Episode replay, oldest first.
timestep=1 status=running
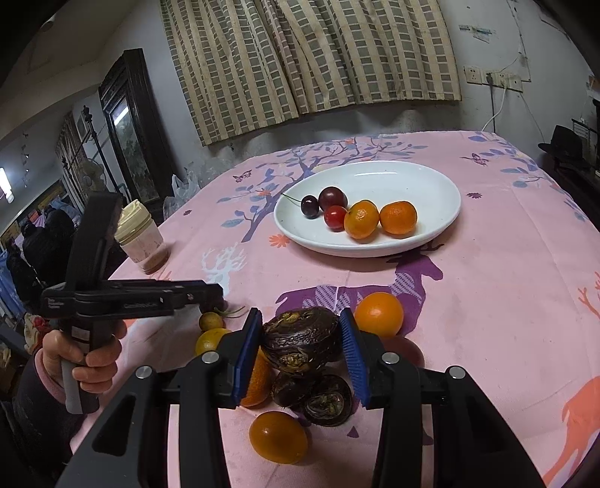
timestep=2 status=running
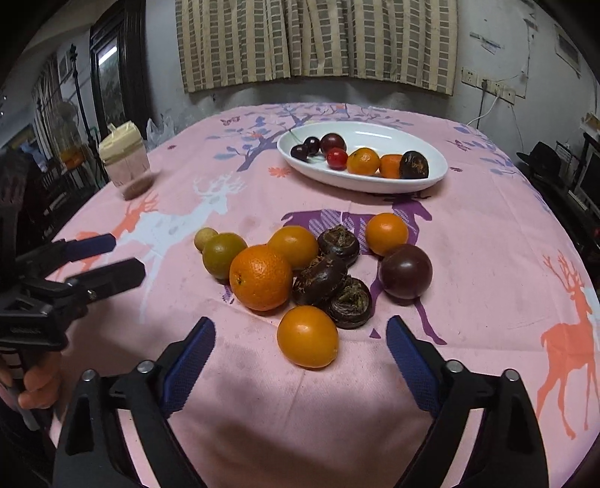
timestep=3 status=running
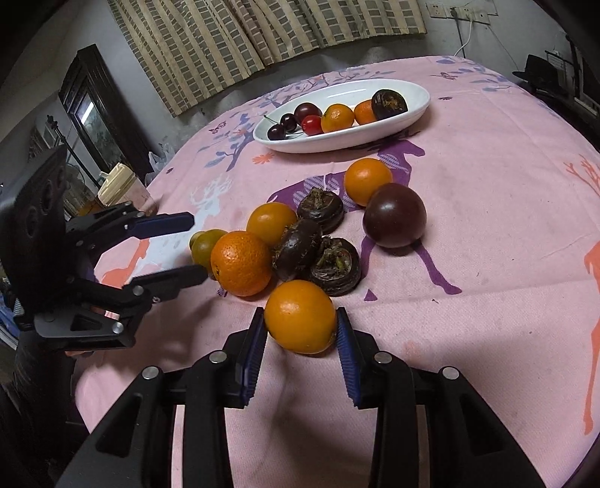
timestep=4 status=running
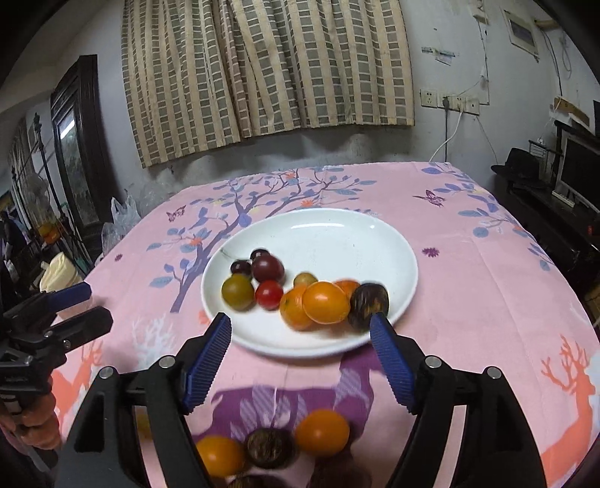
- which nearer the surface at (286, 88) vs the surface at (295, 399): The surface at (295, 399)
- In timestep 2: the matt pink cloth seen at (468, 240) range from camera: 0.201 meters
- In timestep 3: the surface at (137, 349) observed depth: 0.175 meters
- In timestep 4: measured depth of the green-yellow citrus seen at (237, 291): 0.237 meters
